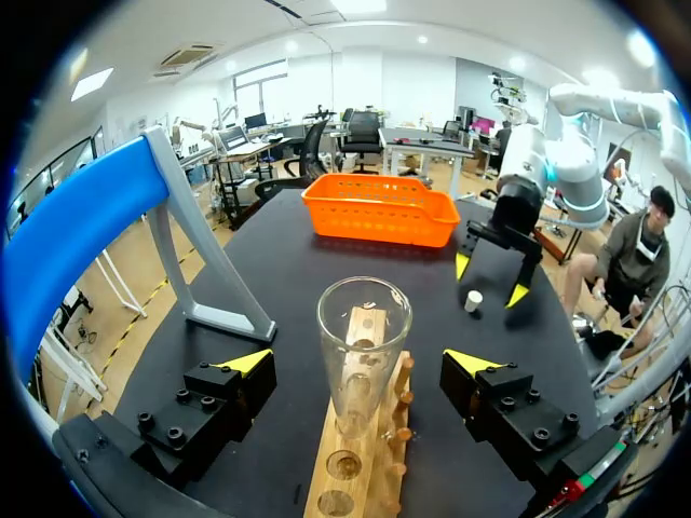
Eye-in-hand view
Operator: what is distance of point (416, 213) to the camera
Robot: I'd estimate 37.4 centimeters.
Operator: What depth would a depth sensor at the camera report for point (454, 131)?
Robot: 368.3 centimeters from the camera.
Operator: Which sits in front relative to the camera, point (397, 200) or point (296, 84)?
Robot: It's point (397, 200).
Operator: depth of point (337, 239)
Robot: Somewhere near 44.3 centimeters.
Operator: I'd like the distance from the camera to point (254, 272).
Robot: Around 37.0 centimeters.
